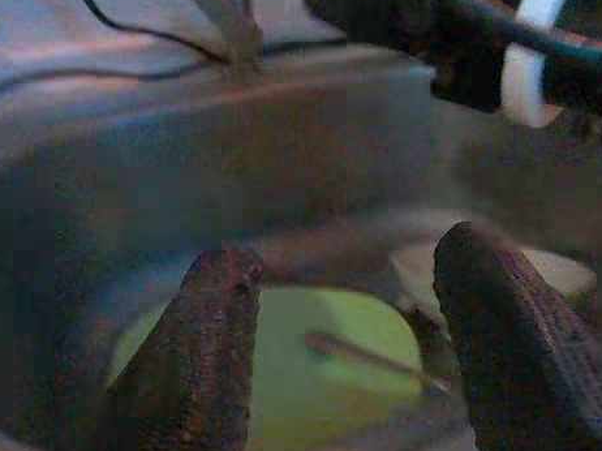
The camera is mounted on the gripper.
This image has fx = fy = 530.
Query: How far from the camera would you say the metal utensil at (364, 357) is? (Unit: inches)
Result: 16.0 inches.
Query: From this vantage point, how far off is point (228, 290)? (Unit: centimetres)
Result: About 8.3 centimetres.
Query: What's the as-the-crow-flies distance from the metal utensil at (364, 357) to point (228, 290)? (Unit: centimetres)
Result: Straight line: 34.2 centimetres.
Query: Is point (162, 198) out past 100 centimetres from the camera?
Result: no
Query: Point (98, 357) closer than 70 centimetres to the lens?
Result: yes
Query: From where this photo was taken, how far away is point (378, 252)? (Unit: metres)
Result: Roughly 0.528 metres.
